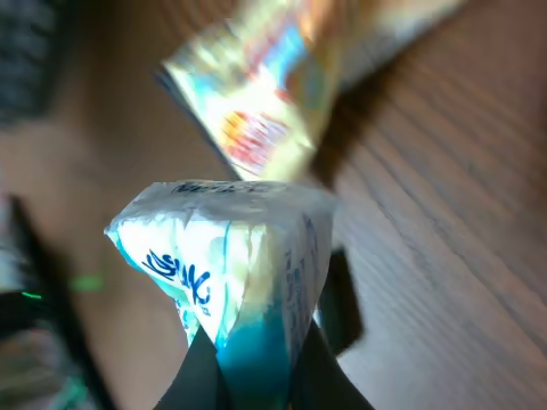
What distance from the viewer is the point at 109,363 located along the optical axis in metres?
0.43

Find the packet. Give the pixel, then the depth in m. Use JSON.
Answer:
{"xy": [226, 256], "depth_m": 0.070}

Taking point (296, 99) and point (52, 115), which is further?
point (52, 115)

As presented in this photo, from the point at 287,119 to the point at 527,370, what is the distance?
165 mm

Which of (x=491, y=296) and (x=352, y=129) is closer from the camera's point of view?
(x=491, y=296)

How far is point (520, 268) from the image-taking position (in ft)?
0.60

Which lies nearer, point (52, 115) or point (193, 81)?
point (193, 81)

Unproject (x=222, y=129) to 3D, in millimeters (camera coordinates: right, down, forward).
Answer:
(-28, -42, 203)

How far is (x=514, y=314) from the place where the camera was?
18.5 cm

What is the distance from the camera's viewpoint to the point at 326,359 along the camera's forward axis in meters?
0.07

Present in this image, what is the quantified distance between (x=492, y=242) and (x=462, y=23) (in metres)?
0.11

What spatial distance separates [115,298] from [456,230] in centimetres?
36.5

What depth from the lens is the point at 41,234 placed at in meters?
0.54

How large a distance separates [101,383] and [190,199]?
0.47 metres

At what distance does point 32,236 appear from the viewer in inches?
21.87

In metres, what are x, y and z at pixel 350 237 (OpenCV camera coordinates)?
(0.047, 0.020, 0.233)

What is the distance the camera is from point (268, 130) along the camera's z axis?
0.19 m

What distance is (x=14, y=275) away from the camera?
52.8cm
